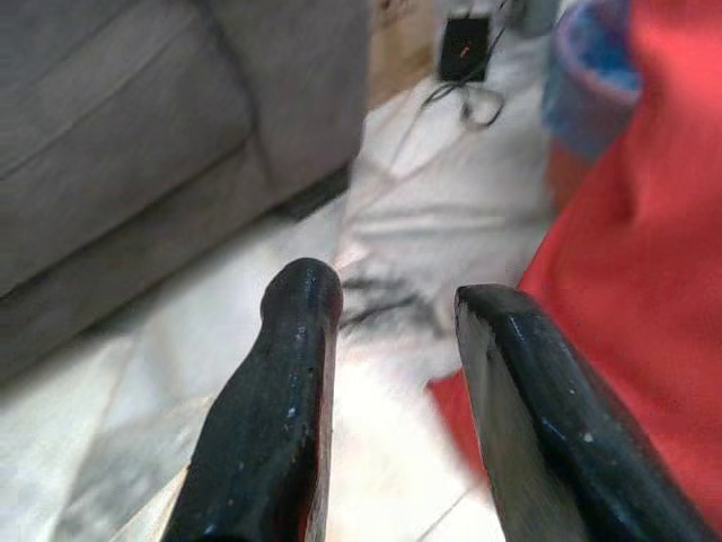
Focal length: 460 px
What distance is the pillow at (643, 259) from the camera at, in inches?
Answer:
About 11.3in from the camera.
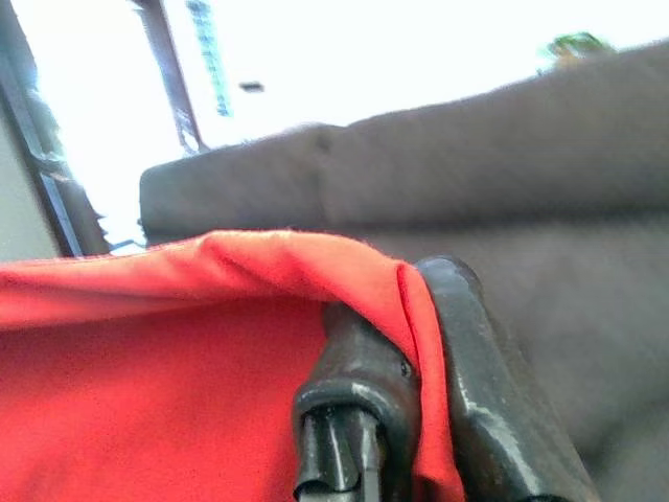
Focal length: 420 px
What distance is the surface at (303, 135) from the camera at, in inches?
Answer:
About 33.5in from the camera.
